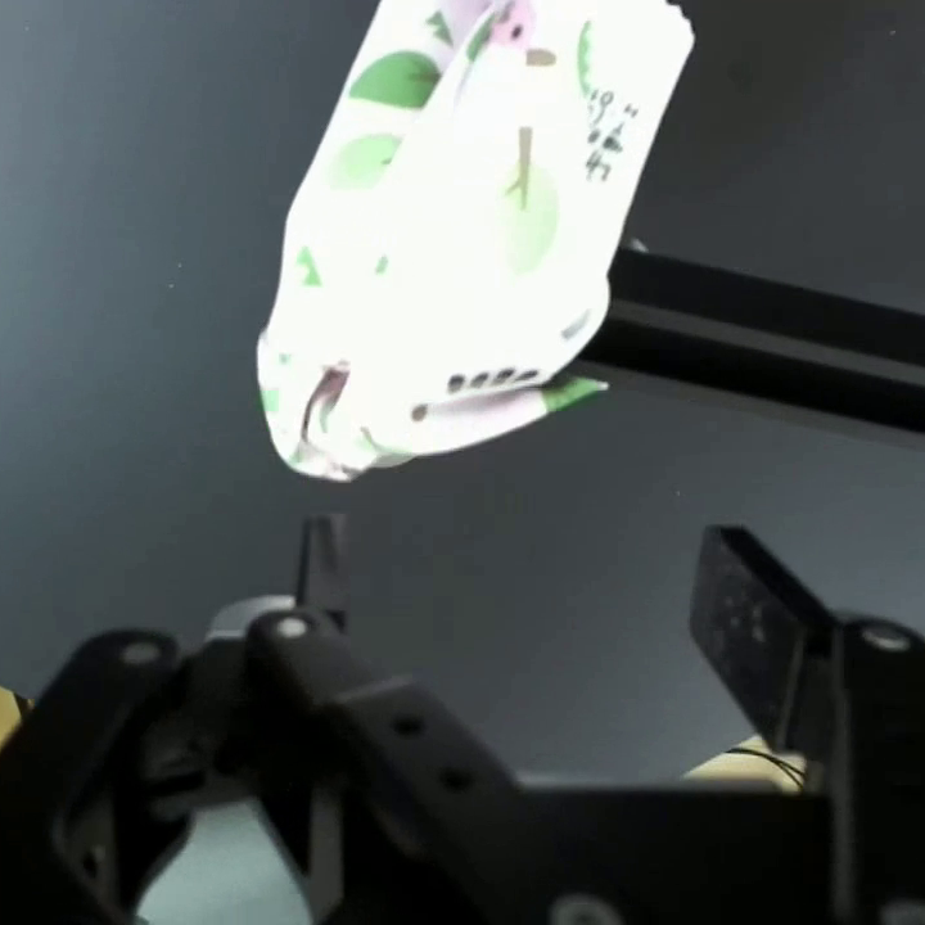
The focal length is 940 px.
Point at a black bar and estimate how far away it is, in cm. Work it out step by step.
Location: (828, 361)
Endpoints: (875, 435), (902, 311)
Apparent size = √((902 - 875)² + (435 - 311)²) = 127 px
Physical size ≈ 2.7 cm
Distance = focal length × physical size / apparent size = 940 × 2.7 / 127 = 20.0 cm
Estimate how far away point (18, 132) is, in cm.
39.8
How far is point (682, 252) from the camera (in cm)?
41.3
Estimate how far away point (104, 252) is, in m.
0.430
